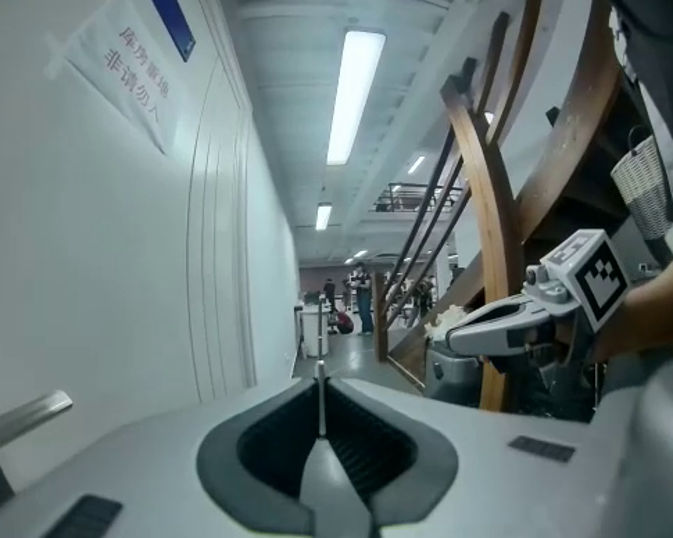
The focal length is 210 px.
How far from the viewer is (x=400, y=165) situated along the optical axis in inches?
89.56

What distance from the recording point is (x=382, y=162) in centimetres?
225.5

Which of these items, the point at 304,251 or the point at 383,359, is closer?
the point at 383,359

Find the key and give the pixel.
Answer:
(319, 395)

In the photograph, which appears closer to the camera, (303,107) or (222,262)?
(222,262)

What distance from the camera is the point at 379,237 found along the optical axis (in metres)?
3.493

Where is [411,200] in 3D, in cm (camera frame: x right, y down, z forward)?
(128.1, -116.6, 342.2)

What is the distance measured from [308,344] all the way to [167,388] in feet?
10.347

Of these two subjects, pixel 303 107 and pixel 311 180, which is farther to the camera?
pixel 311 180

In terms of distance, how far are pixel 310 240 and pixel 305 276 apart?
0.677 metres

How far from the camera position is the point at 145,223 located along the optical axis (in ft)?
1.053

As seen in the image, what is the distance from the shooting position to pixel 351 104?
1195mm

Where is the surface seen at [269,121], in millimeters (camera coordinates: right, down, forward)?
(-590, -1390, 1665)

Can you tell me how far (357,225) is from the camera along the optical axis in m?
3.390

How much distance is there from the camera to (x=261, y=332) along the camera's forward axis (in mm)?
1103

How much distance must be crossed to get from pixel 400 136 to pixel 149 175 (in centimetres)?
206.1

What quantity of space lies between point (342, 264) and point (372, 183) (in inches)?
62.74

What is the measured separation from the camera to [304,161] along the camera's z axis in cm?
236.6
